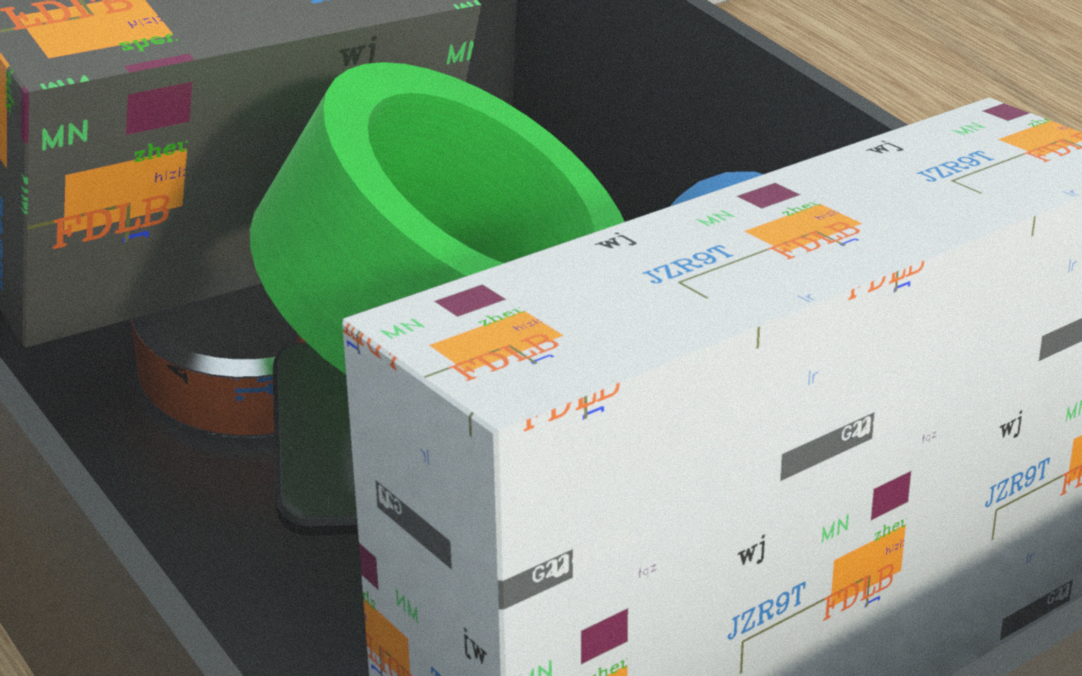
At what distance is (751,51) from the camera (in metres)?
0.634

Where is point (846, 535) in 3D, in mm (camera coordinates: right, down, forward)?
(75, 49, 446)

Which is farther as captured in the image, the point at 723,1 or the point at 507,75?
the point at 723,1

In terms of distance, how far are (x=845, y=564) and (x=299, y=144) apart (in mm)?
194

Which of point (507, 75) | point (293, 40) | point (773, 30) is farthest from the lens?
point (773, 30)

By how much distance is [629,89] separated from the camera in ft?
2.306

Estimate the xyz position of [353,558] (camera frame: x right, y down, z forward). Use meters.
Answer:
(-0.061, 0.072, 0.588)

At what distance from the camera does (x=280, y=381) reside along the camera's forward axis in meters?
0.552

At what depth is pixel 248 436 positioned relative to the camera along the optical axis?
2.056 ft

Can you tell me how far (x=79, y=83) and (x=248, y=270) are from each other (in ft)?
0.361

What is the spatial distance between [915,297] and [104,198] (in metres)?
0.255

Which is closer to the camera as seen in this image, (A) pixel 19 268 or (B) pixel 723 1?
(A) pixel 19 268

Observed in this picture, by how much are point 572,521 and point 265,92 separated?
0.229 meters

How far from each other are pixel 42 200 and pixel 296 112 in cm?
8.5

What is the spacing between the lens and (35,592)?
506mm

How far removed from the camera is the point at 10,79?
514mm

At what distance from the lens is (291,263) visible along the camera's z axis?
506mm

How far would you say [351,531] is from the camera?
0.526 meters

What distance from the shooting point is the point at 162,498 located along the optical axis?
0.606 m

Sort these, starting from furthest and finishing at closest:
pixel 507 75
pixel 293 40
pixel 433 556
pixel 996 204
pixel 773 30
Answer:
1. pixel 773 30
2. pixel 507 75
3. pixel 293 40
4. pixel 996 204
5. pixel 433 556

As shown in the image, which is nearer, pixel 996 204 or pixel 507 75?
pixel 996 204

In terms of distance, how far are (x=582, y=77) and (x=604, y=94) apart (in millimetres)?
15

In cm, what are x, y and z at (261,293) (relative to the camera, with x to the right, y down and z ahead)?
(-9.9, -1.6, 64.1)
